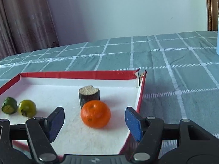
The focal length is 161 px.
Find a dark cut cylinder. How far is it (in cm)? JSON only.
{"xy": [89, 96], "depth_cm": 25.6}
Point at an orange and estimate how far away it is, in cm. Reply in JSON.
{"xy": [95, 113], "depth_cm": 21.7}
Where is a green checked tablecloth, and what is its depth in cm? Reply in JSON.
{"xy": [193, 79], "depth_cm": 28.0}
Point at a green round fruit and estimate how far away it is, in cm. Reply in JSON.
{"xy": [27, 107], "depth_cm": 26.7}
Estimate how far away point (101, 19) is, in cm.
115.9
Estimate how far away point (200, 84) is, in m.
0.260
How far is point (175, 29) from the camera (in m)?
0.932
